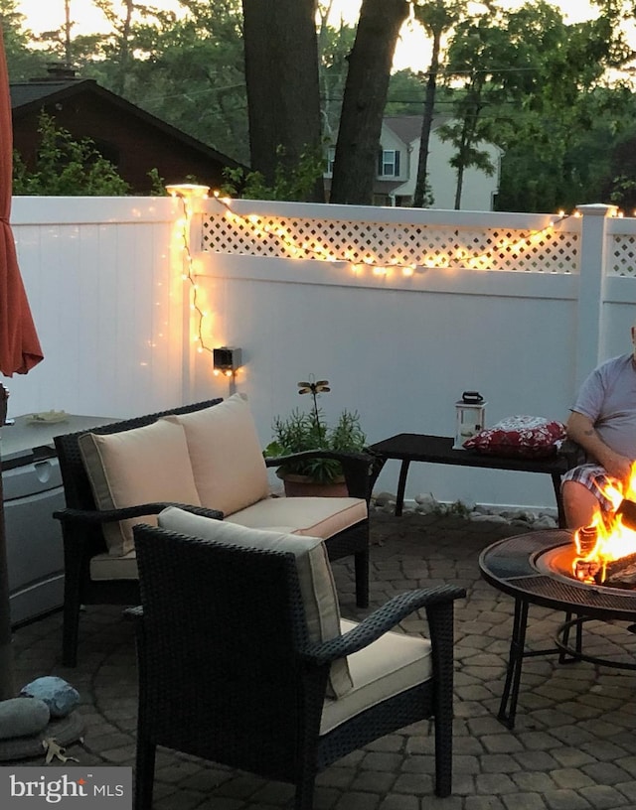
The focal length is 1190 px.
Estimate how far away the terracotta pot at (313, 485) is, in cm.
570.7
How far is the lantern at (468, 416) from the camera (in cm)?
586.7
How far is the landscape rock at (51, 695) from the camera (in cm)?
371.7
